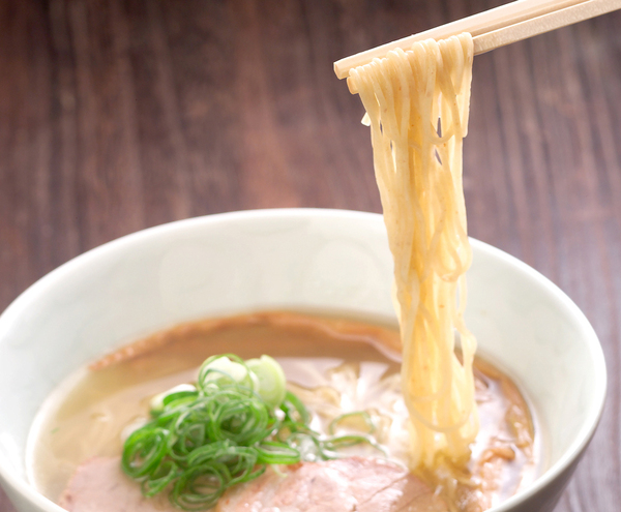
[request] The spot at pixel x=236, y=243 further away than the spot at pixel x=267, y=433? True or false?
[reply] true
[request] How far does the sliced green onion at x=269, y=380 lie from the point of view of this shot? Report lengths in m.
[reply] The scene depth at the sliced green onion at x=269, y=380 is 0.39 meters.
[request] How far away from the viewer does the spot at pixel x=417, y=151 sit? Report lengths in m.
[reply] Looking through the camera, the spot at pixel x=417, y=151 is about 0.35 meters away.
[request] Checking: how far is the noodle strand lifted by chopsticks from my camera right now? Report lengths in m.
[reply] The range from the camera to the noodle strand lifted by chopsticks is 0.36 meters.
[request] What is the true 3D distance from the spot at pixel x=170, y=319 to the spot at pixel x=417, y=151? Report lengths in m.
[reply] The real-world distance between the spot at pixel x=170, y=319 and the spot at pixel x=417, y=151 is approximately 0.13 meters.
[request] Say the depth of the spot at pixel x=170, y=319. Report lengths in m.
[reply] The spot at pixel x=170, y=319 has a depth from the camera of 0.43 meters.
